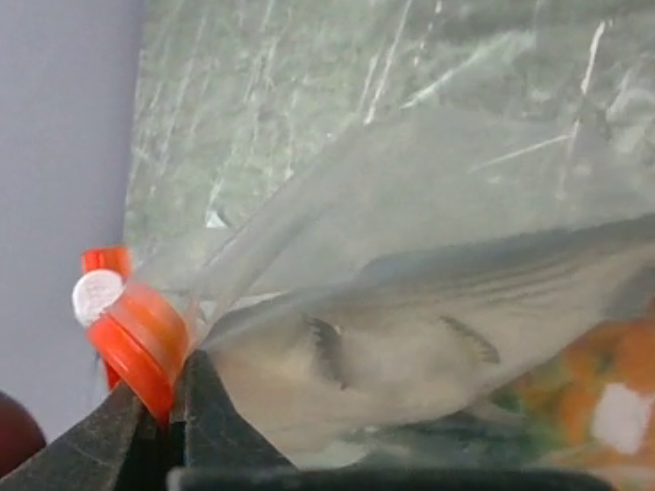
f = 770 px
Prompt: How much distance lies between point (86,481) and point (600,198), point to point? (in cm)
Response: About 30.8 centimetres

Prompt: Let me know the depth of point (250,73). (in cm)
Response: About 58.8 centimetres

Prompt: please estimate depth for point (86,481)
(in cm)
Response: About 8.0 centimetres

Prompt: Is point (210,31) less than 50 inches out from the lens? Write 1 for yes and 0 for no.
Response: 1

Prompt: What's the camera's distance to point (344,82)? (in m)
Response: About 0.496 metres

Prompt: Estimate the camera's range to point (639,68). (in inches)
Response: About 13.5 inches

